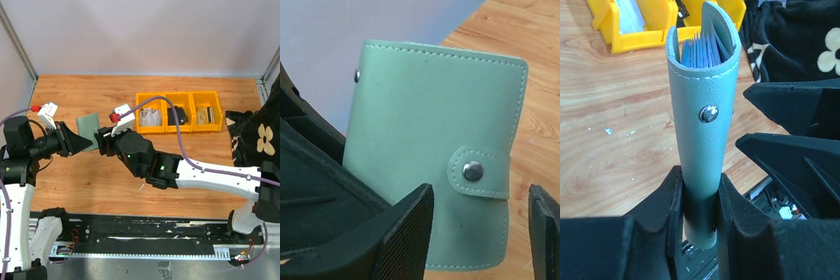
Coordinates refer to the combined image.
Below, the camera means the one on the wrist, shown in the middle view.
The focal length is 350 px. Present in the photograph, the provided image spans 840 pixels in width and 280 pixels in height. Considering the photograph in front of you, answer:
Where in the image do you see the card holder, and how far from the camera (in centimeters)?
(429, 109), 15.5 centimeters

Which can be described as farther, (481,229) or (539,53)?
(539,53)

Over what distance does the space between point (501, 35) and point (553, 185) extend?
0.330 m

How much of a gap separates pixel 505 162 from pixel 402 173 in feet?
0.152

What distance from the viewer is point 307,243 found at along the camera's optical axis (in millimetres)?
164

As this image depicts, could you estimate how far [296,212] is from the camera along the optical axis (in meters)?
0.162

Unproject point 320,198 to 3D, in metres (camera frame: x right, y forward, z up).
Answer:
(-0.040, 0.160, -0.025)

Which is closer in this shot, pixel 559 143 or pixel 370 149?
pixel 370 149

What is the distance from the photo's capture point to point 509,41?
63.1 cm

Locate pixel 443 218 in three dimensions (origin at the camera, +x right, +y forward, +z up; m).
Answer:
(0.011, 0.161, -0.036)

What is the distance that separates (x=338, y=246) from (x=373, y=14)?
23.10 inches

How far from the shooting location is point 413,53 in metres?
0.152

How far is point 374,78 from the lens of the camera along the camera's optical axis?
0.155 metres

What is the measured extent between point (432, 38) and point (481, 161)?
0.605 metres

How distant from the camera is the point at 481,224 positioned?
163mm

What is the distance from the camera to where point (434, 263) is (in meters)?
0.165

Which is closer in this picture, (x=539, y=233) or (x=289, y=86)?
(x=539, y=233)

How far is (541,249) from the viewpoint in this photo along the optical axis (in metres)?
0.105
